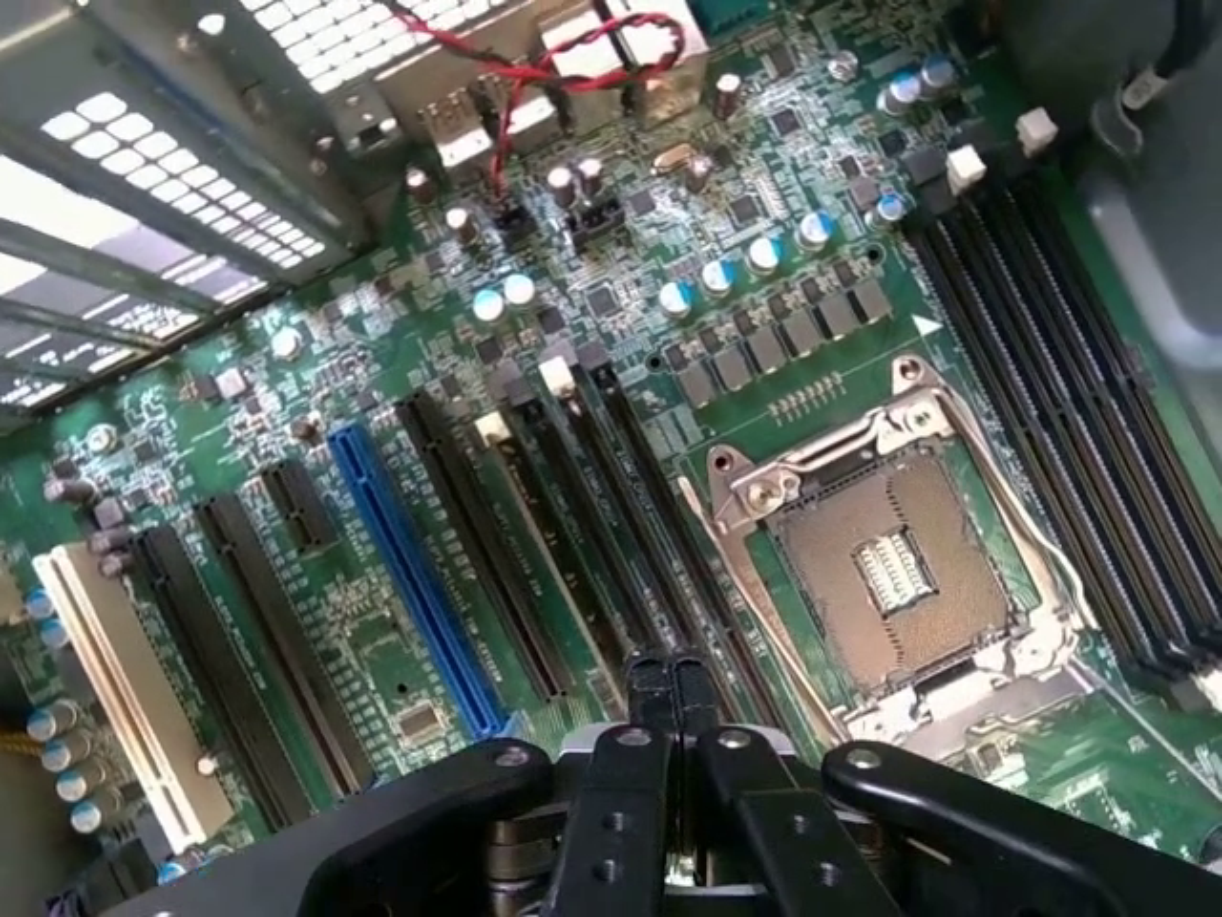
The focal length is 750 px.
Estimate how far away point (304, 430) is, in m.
0.203
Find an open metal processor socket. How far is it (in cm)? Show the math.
Location: (888, 575)
Edges: (822, 434), (983, 718)
Size in pixels = √((983 − 822)² + (718 − 434)²) = 326 px
True size ≈ 8.4 cm
Distance = focal length × true size / size in pixels = 750 × 8.4 / 326 = 19.3 cm
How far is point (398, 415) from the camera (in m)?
0.198
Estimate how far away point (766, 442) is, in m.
0.204
